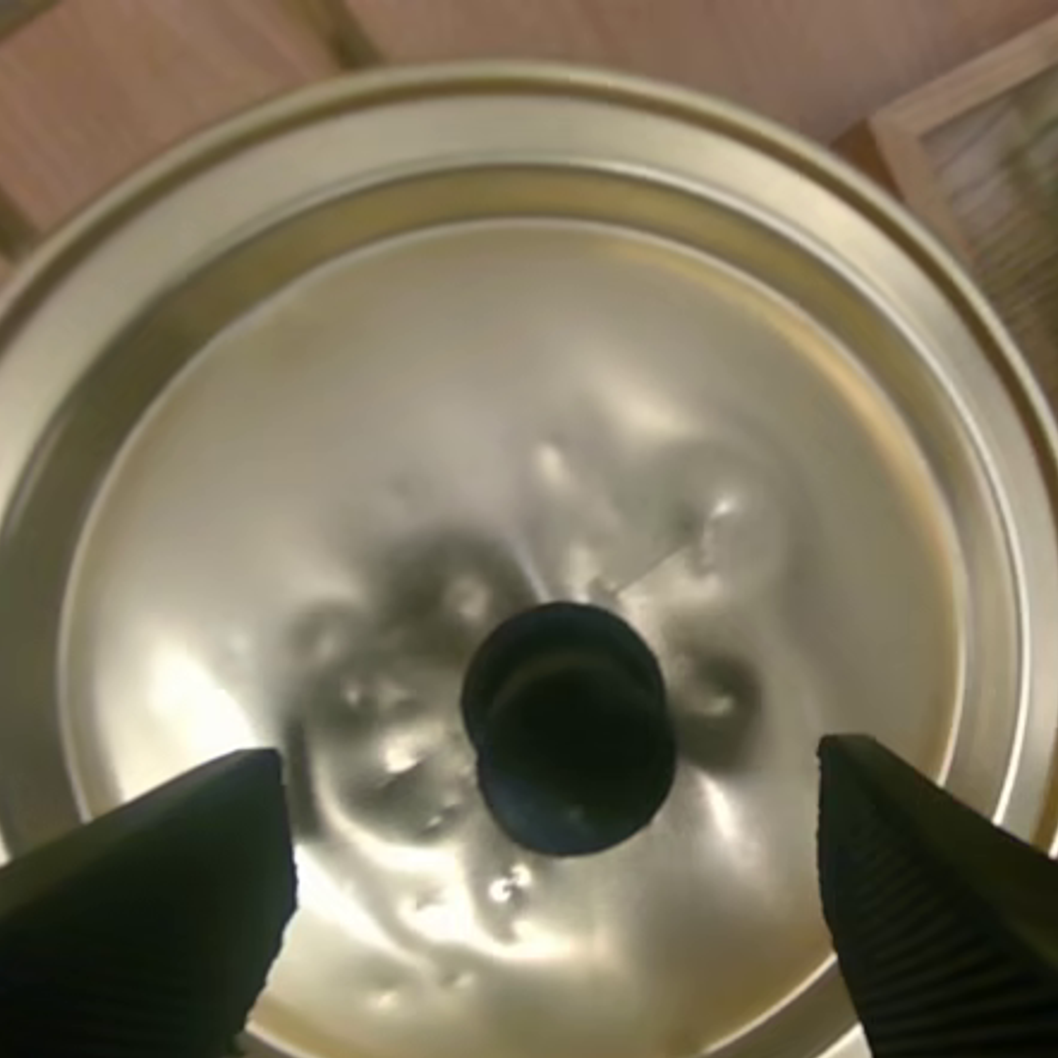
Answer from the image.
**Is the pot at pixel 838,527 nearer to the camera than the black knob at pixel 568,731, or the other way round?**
black knob

